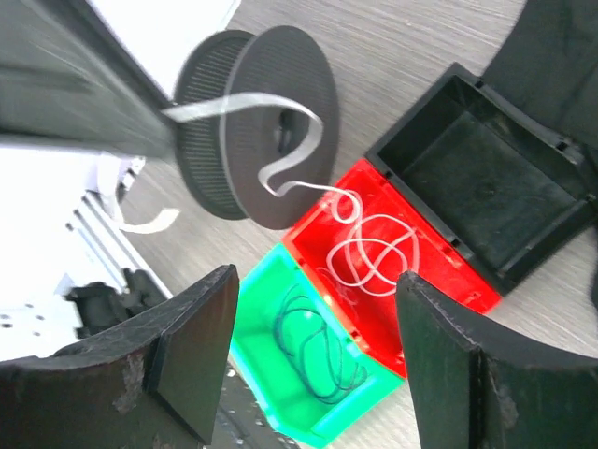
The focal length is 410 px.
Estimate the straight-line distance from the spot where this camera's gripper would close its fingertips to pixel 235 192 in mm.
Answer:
226

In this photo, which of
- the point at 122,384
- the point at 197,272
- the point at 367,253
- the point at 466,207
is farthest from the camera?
the point at 197,272

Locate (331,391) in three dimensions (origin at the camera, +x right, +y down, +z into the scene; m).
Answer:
(0.037, 0.187, 0.449)

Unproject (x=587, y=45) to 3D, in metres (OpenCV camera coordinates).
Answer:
(0.264, -0.164, 0.353)

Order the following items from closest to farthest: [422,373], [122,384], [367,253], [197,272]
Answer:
[122,384]
[422,373]
[367,253]
[197,272]

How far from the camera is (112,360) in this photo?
67 millimetres

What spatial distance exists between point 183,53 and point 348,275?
0.503 metres

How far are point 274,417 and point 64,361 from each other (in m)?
0.374

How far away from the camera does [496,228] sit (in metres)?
0.390

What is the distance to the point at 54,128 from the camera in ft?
0.502

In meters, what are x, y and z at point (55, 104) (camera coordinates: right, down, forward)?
(-0.087, -0.043, 0.149)

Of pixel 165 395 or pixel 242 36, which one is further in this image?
pixel 242 36

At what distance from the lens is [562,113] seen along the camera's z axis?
36.3cm

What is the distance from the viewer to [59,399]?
0.052 meters

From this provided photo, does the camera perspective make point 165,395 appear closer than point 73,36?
Yes

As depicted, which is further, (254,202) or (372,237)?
(372,237)

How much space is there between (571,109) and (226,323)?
381mm

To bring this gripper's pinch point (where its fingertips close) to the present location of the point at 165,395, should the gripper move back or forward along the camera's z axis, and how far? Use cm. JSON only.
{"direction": "back", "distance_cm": 6.6}

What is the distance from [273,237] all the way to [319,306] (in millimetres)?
157

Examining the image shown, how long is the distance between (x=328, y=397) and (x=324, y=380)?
1.8 cm

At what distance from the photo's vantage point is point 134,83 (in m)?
0.147

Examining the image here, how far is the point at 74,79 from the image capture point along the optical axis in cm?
14.5

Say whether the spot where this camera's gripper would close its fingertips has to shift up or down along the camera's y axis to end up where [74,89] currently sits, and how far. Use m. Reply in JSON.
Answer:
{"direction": "up", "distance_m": 0.068}

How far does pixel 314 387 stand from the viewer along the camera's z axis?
0.460 metres

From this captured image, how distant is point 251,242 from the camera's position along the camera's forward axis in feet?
1.786

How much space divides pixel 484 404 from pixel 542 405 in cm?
1.9

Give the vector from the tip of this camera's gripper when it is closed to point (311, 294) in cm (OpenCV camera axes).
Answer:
(0.7, 4.9, 25.2)
